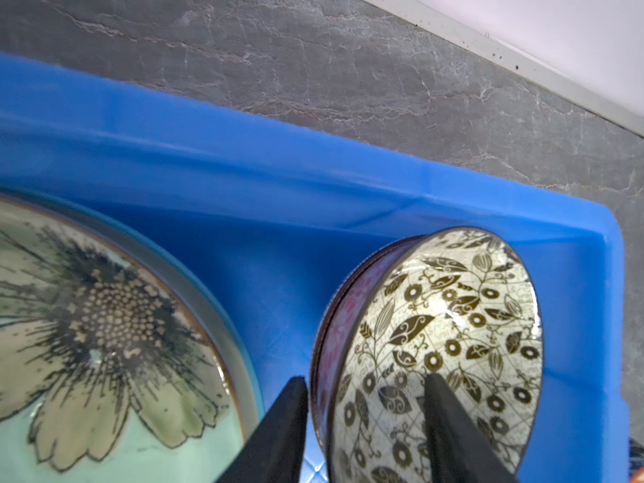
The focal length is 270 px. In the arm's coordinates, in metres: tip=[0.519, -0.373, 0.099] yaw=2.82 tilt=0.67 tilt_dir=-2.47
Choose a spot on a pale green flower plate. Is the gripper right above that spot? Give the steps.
Pale green flower plate: at (74, 334)
Going straight down, the gripper lands at: (310, 340)
Error right in the picture ≈ -0.092 m
Error up in the picture ≈ 0.020 m
Picture right, in the arm's axes = (cos(yaw), sin(yaw)) = (cos(2.82), sin(2.82)) = (-0.949, 0.316)
Picture up, in the arm's axes = (-sin(yaw), cos(yaw)) = (-0.316, -0.949)
Move = error right × picture right + error up × picture up = -0.092 × (-0.949, 0.316) + 0.020 × (-0.316, -0.949) = (0.081, -0.048) m
Goal = tip + move = (0.519, -0.373) + (0.081, -0.048) = (0.600, -0.421) m
Distance to move = √(0.081² + (-0.048)²) = 0.094 m
Lined up (within 0.02 m)? 0.094 ≥ 0.02, so no
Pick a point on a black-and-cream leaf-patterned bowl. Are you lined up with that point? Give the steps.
Black-and-cream leaf-patterned bowl: at (450, 334)
Going straight down, the gripper lands at: (310, 340)
Error right in the picture ≈ 0.074 m
Error up in the picture ≈ 0.003 m
Picture right, in the arm's axes = (cos(yaw), sin(yaw)) = (cos(2.82), sin(2.82)) = (-0.949, 0.316)
Picture up, in the arm's axes = (-sin(yaw), cos(yaw)) = (-0.316, -0.949)
Move = error right × picture right + error up × picture up = 0.074 × (-0.949, 0.316) + 0.003 × (-0.316, -0.949) = (-0.071, 0.021) m
Goal = tip + move = (0.519, -0.373) + (-0.071, 0.021) = (0.448, -0.352) m
Distance to move = √((-0.071)² + 0.021²) = 0.074 m
Lined up (within 0.02 m)? 0.074 ≥ 0.02, so no
